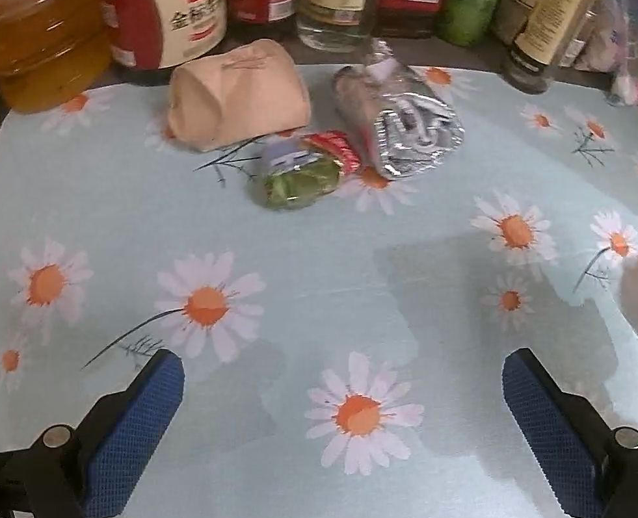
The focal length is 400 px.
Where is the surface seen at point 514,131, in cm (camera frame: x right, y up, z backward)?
(16.1, 10.5, -29.2)

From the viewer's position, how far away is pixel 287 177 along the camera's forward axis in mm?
223

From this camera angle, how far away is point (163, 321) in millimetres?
203

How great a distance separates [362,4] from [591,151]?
0.792 ft

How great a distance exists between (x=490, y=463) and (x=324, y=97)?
26.8 centimetres

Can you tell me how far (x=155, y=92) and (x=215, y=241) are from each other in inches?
5.59

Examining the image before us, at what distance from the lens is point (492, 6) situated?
0.967 feet

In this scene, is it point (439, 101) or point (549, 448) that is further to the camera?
point (439, 101)

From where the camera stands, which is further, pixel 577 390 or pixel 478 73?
pixel 478 73

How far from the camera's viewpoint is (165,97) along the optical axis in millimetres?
270

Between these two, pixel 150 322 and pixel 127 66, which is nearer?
pixel 150 322

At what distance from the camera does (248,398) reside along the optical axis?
0.629ft

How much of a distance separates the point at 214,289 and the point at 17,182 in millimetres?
179

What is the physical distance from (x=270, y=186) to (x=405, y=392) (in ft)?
0.44

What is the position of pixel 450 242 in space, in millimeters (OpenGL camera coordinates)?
(81, 10, -240)

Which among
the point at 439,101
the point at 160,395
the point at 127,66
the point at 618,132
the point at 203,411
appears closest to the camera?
the point at 160,395

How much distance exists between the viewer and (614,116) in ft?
1.08

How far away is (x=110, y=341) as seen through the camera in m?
0.20

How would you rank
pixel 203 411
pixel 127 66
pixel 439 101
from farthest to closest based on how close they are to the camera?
pixel 127 66, pixel 439 101, pixel 203 411

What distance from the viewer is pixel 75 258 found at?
0.21m

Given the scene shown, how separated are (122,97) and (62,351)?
19.2 centimetres

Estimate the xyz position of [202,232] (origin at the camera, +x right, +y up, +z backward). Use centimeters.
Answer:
(-6.8, 1.5, -22.7)

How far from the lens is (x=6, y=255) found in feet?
0.68
